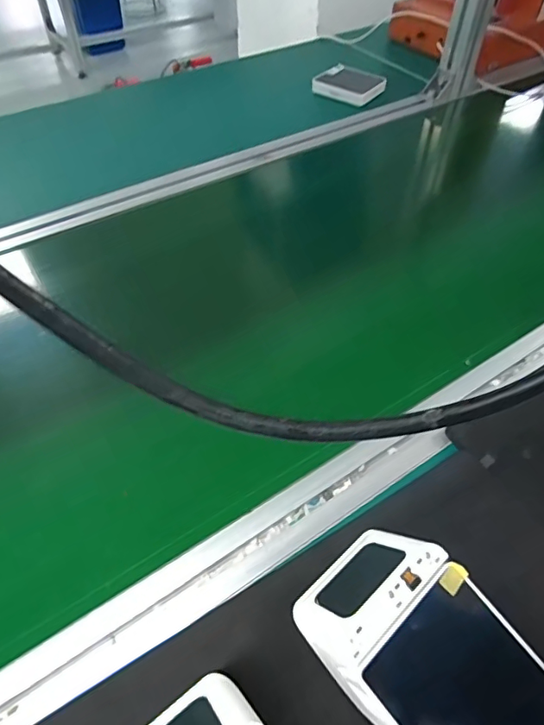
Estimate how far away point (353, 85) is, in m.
0.804
